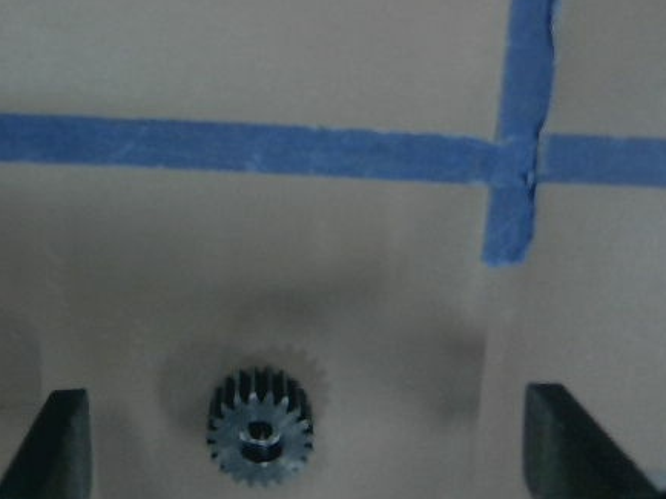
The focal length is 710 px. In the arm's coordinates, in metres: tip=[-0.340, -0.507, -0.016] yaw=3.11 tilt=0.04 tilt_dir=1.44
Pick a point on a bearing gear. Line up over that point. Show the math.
Bearing gear: at (261, 429)
Spot straight below the gripper: (301, 402)
Error right in the image ≈ -0.010 m
Error up in the image ≈ 0.002 m
Image right, in the arm's axes = (cos(yaw), sin(yaw)) = (cos(3.11), sin(3.11)) = (-1.000, 0.032)
Image up, in the arm's axes = (-sin(yaw), cos(yaw)) = (-0.032, -1.000)
Move = error right · image right + error up · image up = -0.010 · (-1.000, 0.032) + 0.002 · (-0.032, -1.000) = (0.010, -0.002) m
Goal = tip + move = (-0.340, -0.507) + (0.010, -0.002) = (-0.330, -0.509) m
Length of the move = √(0.010² + (-0.002)²) = 0.010 m
Lined up already (within 0.02 m)? 0.010 < 0.02, so yes
